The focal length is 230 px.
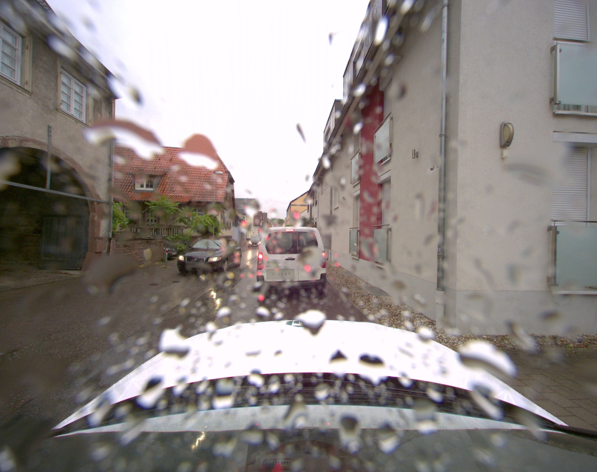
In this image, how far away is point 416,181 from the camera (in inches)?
185

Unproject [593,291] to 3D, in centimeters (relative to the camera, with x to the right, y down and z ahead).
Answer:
(483, 90, 368)

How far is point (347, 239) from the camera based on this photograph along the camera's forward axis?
10241 millimetres

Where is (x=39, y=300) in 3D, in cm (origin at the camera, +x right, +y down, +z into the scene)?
(-565, 139, 512)

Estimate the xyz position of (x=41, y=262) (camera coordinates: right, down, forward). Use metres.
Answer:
(-9.20, 0.94, 8.38)

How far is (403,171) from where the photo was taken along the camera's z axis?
5.25m

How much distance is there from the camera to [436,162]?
13.0ft

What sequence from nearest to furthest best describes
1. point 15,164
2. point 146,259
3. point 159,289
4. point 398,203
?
point 398,203
point 159,289
point 15,164
point 146,259

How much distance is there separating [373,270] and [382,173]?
9.46 ft

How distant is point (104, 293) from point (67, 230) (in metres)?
4.53

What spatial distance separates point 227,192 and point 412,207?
21121 millimetres

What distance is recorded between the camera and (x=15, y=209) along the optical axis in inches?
327

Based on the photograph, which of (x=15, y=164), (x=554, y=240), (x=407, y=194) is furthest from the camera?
(x=15, y=164)

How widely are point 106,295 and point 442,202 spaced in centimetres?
764

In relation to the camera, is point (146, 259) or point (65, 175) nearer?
point (65, 175)

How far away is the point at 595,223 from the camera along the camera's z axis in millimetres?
3782

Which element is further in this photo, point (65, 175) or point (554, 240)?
point (65, 175)

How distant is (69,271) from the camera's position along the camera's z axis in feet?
27.0

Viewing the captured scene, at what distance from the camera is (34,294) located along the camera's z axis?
218 inches

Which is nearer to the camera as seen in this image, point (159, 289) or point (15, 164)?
point (159, 289)

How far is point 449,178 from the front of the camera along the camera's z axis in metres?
3.74

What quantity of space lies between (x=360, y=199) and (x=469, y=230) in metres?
4.95

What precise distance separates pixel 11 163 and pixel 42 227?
7.78 ft
